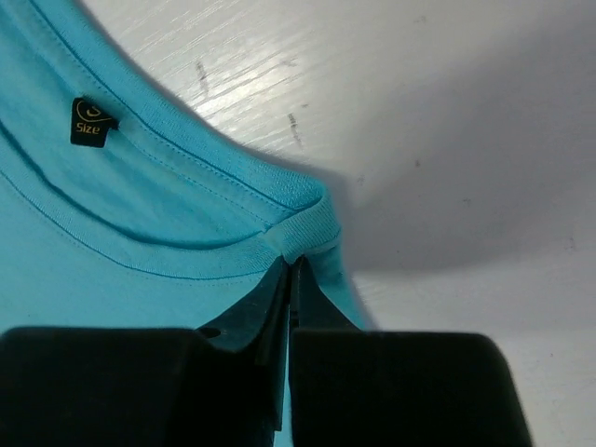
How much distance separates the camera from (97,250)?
0.173 meters

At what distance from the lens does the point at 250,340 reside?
0.228ft

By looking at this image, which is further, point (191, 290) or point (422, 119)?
point (191, 290)

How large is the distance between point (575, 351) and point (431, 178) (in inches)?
3.65

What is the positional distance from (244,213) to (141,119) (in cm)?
5.1

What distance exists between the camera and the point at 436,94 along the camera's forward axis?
0.357 feet

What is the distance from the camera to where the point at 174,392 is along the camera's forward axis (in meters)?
0.031

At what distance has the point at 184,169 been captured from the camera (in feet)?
0.456

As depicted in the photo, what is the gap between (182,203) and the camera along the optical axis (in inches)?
5.81

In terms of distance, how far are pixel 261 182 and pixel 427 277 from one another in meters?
0.072

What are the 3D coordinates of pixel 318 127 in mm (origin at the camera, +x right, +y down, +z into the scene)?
(4, -31, 121)

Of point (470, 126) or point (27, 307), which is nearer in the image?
point (470, 126)

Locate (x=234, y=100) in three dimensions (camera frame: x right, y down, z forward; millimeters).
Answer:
(-24, -41, 123)

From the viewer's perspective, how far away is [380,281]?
14.4 centimetres

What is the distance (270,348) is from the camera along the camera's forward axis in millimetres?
40

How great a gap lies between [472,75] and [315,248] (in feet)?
0.252

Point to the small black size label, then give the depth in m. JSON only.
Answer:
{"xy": [89, 124], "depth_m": 0.133}
